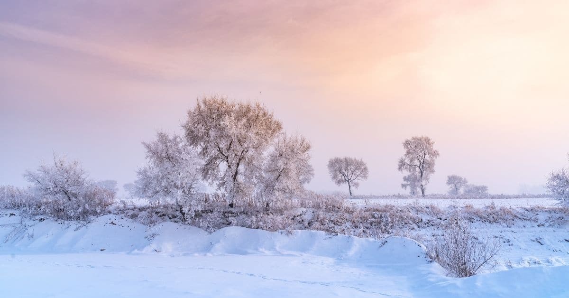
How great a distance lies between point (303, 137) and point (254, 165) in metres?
4.34

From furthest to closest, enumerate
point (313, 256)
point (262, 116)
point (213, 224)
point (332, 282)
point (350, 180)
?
1. point (350, 180)
2. point (262, 116)
3. point (213, 224)
4. point (313, 256)
5. point (332, 282)

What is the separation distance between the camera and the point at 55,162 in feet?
74.5

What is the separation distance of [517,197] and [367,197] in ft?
60.4

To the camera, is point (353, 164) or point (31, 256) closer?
point (31, 256)

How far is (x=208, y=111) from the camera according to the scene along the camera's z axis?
80.1 ft

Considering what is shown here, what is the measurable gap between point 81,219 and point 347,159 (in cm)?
4021

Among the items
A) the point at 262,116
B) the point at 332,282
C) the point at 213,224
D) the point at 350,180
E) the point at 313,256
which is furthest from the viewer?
the point at 350,180

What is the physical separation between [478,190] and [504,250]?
231 ft

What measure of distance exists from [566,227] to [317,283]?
22.2m

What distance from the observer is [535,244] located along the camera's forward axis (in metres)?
19.0

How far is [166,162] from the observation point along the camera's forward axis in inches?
832

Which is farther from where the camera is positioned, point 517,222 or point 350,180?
point 350,180

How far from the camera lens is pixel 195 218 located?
72.2ft

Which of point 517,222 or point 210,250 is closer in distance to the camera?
point 210,250

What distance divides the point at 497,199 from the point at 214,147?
106 feet

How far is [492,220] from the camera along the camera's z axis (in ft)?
74.9

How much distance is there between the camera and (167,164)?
20.8m

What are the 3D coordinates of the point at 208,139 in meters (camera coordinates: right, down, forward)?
(-5.94, -0.72, 23.97)

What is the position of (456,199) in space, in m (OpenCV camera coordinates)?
(18.59, 5.46, 33.22)

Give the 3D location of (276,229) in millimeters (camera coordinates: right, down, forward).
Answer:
(-502, 5192, 19719)

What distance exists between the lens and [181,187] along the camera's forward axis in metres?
20.8

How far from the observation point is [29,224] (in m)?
21.6
